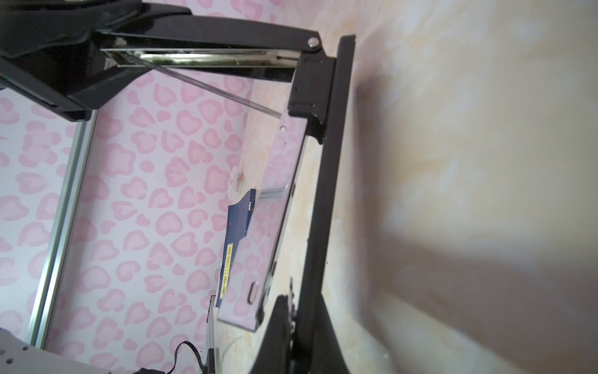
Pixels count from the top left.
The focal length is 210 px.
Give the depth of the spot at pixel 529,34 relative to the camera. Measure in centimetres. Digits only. 6.0
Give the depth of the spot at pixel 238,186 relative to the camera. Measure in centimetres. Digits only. 51.7
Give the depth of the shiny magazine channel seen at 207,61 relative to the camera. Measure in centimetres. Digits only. 12.7
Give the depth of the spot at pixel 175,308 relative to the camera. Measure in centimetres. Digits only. 64.9
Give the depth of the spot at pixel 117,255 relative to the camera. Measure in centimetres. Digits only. 59.4
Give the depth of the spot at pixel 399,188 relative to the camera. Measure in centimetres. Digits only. 9.2
